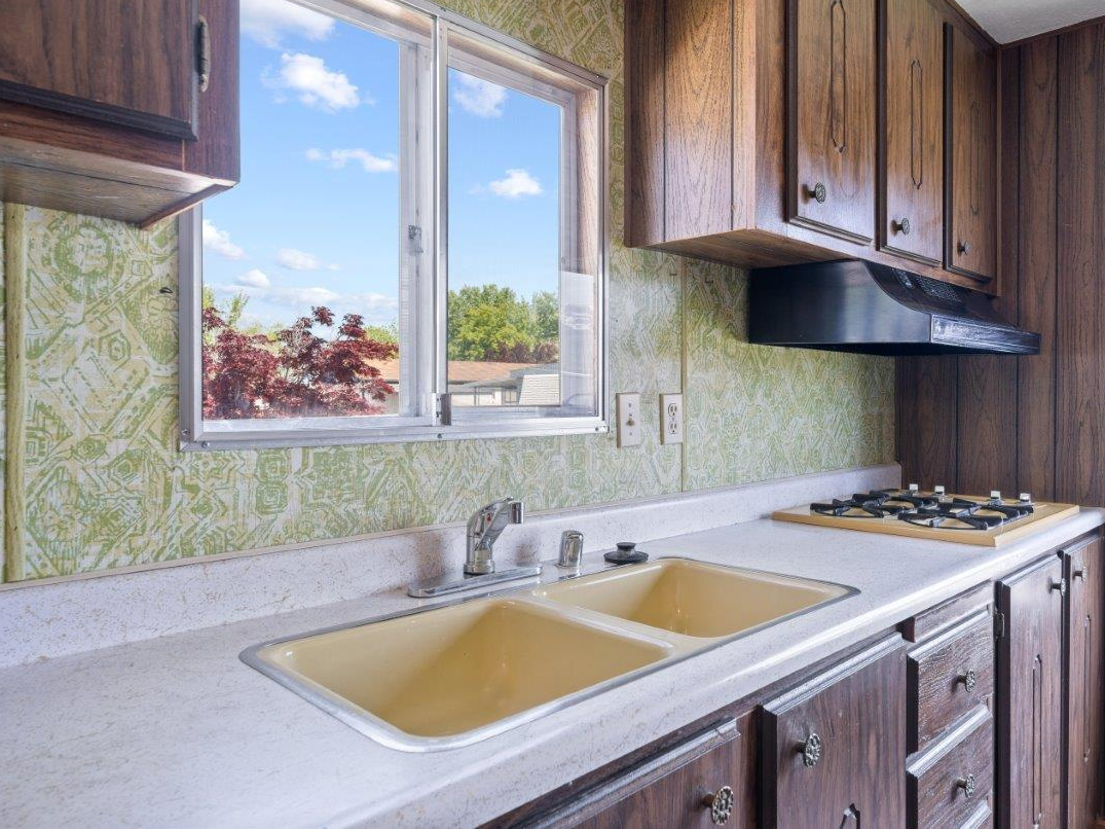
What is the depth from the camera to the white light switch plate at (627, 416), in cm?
167.4
